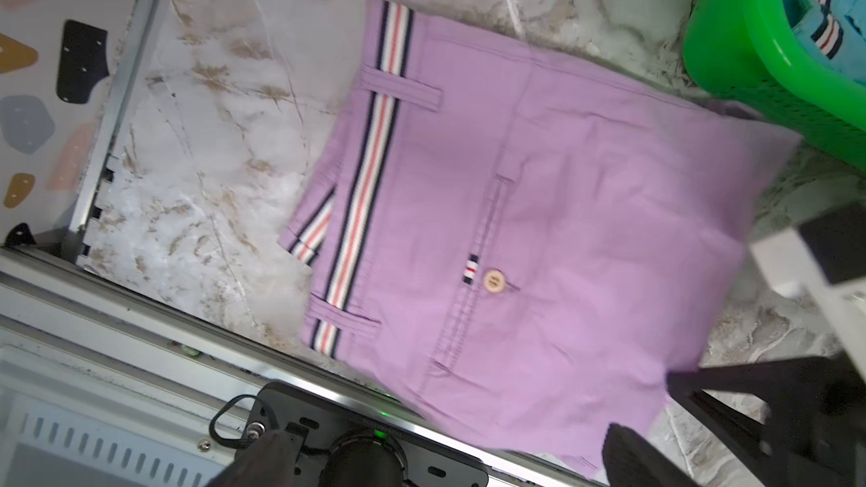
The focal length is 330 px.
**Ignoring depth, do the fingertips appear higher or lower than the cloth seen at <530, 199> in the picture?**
lower

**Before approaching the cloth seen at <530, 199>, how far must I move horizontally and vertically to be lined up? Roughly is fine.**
right 0.06 meters; up 0.01 meters

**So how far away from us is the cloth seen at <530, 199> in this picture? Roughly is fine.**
0.23 meters

